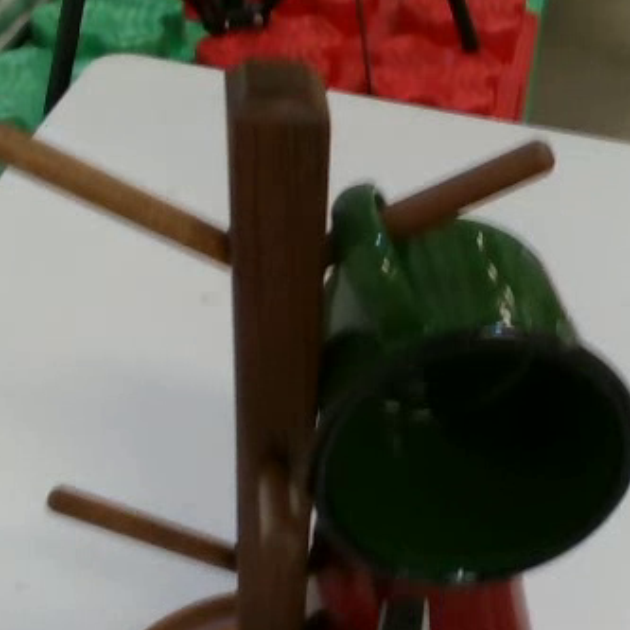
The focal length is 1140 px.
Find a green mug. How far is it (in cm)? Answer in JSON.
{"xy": [479, 437], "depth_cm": 37.1}
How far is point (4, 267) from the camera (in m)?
0.692
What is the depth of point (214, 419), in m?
0.624
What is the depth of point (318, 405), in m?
0.309
